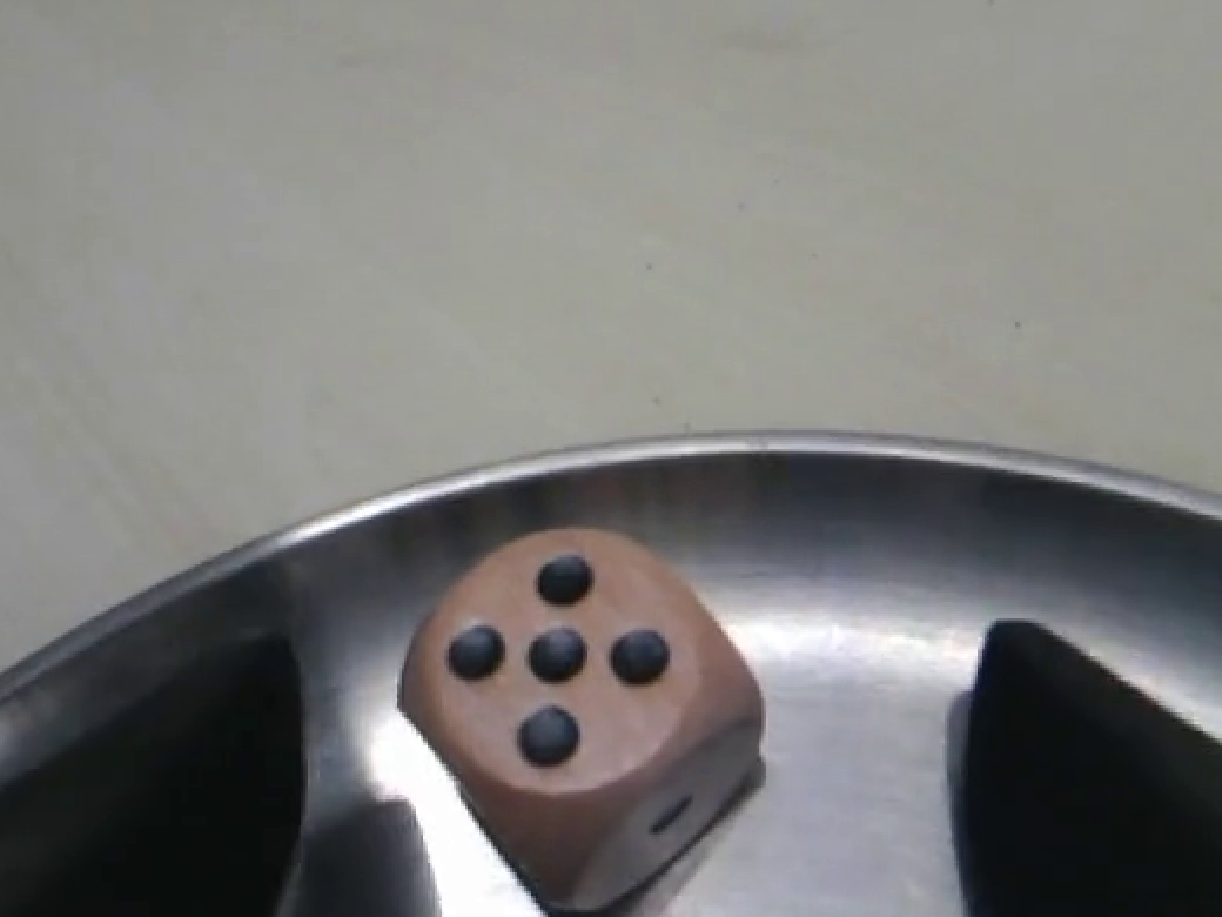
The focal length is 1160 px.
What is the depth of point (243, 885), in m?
0.096
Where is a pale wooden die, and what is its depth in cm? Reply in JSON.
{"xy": [598, 758], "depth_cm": 10.5}
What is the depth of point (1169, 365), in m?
0.169
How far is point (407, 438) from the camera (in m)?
0.172
